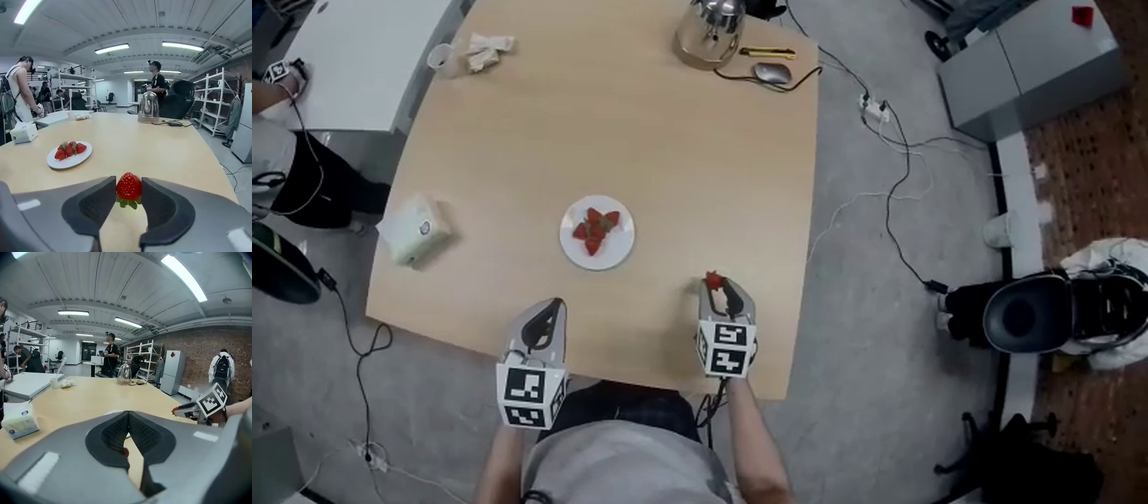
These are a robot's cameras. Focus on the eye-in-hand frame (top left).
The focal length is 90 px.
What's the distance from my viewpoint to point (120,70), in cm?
~495 cm

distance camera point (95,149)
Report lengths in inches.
~12 in

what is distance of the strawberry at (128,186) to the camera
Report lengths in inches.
~4 in

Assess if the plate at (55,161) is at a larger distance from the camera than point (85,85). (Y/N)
N

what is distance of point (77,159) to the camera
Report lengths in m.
~0.23 m

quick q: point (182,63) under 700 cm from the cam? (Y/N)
Y

